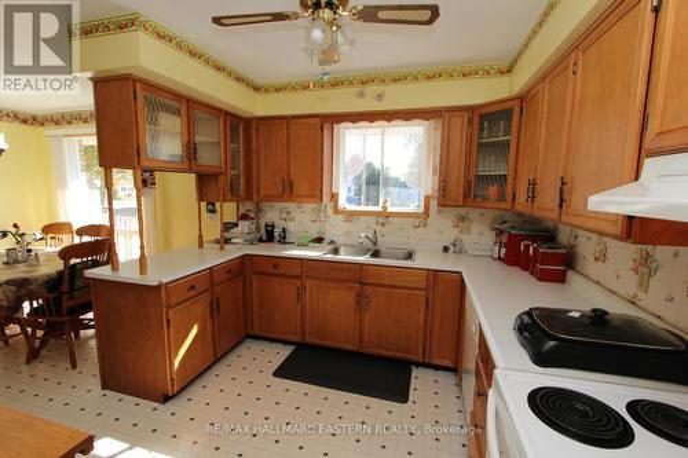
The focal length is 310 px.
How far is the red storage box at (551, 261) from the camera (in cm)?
200.2
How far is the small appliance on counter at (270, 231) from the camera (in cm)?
335.2
